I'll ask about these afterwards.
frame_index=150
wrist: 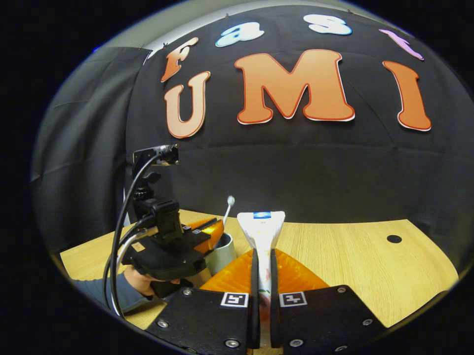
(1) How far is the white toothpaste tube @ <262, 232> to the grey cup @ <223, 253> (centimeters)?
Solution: 16.1 cm
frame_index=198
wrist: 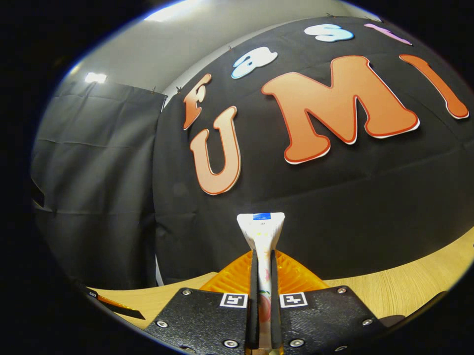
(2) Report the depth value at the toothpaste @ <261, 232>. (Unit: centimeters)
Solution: 14.2 cm
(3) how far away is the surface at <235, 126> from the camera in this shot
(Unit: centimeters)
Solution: 49.6 cm
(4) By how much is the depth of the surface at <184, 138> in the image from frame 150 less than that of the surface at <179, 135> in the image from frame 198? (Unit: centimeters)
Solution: 14.4 cm
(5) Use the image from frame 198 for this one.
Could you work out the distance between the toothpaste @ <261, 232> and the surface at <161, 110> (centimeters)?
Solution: 116.3 cm
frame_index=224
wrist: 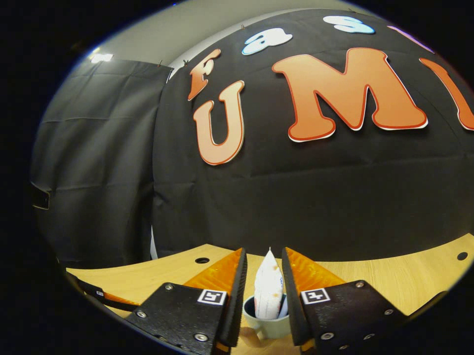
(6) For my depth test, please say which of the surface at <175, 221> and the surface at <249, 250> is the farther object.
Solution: The surface at <175, 221>
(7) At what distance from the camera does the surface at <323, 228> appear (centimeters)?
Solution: 32.4 cm
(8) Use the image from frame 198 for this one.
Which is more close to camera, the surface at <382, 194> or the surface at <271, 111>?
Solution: The surface at <382, 194>
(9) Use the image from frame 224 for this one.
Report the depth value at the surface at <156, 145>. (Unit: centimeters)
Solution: 74.0 cm
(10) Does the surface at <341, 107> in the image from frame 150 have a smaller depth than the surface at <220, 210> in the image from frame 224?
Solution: Yep
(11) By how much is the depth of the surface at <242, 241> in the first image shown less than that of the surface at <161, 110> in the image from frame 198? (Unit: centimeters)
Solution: 51.6 cm
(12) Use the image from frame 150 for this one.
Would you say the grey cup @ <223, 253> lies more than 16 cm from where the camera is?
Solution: Yep
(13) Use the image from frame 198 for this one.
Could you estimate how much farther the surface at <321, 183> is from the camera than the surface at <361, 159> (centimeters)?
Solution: 6.2 cm
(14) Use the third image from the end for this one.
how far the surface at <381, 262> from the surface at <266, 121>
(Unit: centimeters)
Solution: 54.0 cm
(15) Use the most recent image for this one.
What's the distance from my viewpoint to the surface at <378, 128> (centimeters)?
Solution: 21.4 cm
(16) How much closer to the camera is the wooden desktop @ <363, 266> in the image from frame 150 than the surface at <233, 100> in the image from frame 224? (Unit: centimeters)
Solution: 26.8 cm
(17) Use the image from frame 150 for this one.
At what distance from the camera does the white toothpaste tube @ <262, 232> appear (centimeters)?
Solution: 14.2 cm
